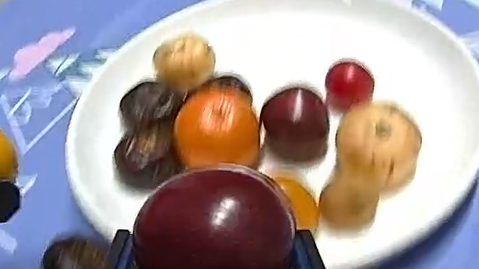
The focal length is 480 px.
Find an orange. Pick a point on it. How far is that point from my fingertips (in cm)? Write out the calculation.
Where the fingertips would meet: at (215, 257), depth ≈ 12.9 cm
Orange: at (216, 124), depth ≈ 25.3 cm
Ahead = object depth - fingertip depth = 25.3 - 12.9 = 12.4 cm
Right of the fingertips ≈ 0.2 cm
Down from the fingertips ≈ -3.7 cm
Total distance = √(ahead² + right² + down²) = √(12.4² + 0.2² + (-3.7)²) = 12.9 cm
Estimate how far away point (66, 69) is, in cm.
42.5
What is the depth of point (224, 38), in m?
0.374
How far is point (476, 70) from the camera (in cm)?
25.5
